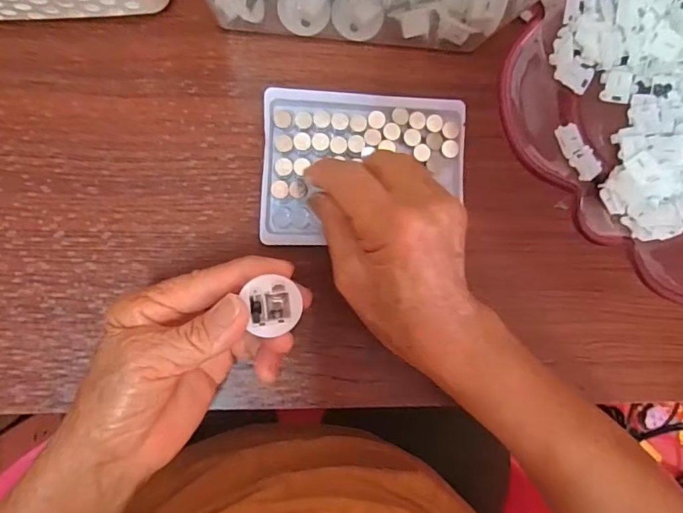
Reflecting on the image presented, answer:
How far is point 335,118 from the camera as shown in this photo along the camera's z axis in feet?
1.013

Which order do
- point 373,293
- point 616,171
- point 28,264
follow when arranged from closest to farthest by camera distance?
point 373,293 < point 28,264 < point 616,171

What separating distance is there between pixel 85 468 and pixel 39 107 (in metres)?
0.212

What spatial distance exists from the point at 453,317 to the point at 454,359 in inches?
0.82

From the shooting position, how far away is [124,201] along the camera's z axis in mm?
303

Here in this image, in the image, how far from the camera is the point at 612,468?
0.254 m

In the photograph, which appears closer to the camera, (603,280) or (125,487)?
(125,487)

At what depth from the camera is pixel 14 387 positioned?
0.957 ft

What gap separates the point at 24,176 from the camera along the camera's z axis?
0.295m

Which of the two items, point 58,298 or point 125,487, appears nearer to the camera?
point 125,487

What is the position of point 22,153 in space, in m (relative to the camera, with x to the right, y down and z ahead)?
(-0.193, -0.062, 0.296)

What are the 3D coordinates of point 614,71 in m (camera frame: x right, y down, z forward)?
(0.184, -0.125, 0.329)

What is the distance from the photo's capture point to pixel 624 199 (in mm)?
319

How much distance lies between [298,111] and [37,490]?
0.247m

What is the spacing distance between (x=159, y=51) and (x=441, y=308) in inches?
9.40

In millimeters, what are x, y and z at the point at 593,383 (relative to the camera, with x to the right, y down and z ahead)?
(173, 87, 334)

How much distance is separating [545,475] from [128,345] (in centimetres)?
22.0

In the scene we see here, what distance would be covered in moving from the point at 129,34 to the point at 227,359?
0.692 ft

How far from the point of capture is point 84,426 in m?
0.229

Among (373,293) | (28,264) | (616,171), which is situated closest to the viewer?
(373,293)

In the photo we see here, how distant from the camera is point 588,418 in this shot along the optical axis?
0.260 m

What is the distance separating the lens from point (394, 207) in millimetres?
225

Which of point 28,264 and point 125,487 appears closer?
point 125,487
